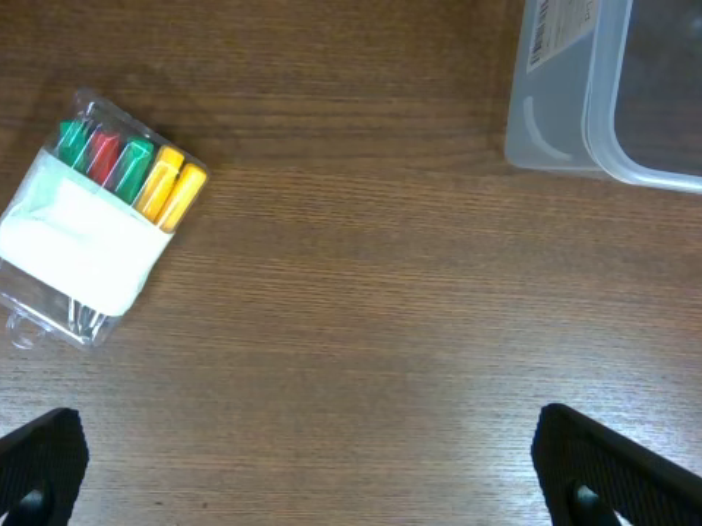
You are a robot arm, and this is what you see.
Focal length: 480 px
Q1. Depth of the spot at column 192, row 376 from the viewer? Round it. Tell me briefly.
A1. Around 25 centimetres.

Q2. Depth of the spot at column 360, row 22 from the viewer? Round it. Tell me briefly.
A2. Around 24 centimetres.

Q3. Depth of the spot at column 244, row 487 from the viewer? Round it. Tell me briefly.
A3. Around 26 centimetres.

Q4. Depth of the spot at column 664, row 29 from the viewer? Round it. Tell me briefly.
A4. Around 25 centimetres.

